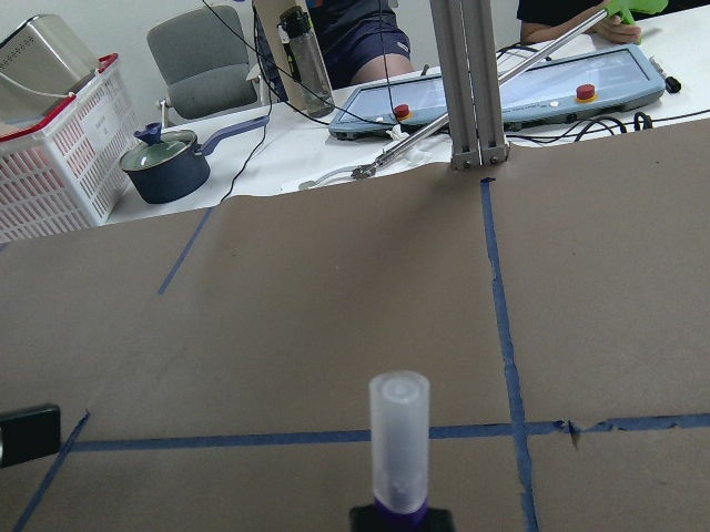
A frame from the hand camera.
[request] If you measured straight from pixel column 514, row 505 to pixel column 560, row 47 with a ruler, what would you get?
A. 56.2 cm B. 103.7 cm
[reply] B
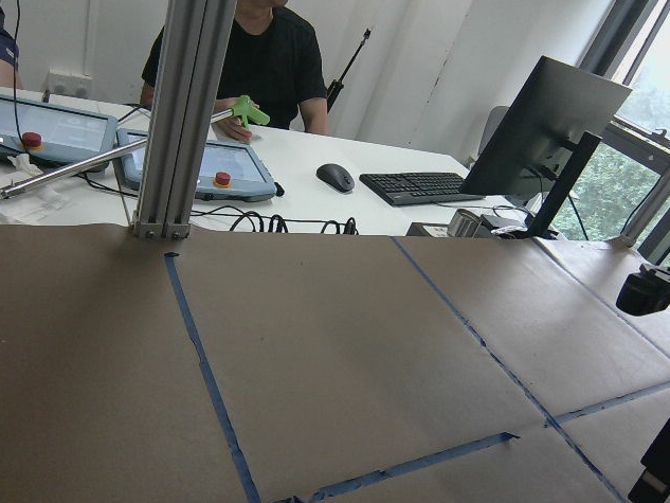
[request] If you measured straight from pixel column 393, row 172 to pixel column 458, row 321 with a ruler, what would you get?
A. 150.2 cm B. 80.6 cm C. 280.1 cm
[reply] B
